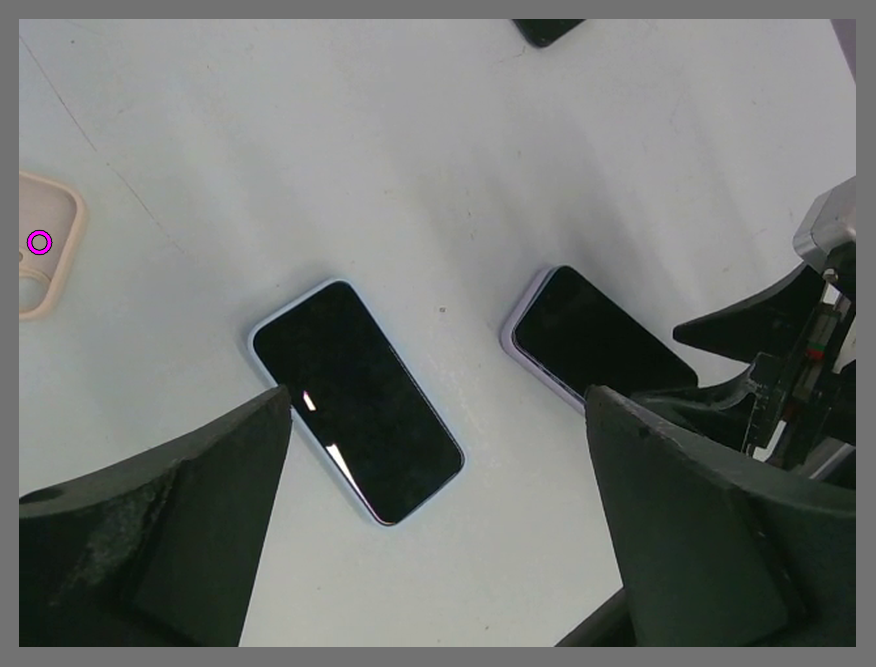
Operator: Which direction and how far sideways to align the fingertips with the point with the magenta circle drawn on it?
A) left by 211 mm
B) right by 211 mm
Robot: A)
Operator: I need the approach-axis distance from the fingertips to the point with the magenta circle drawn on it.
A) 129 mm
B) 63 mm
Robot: A)
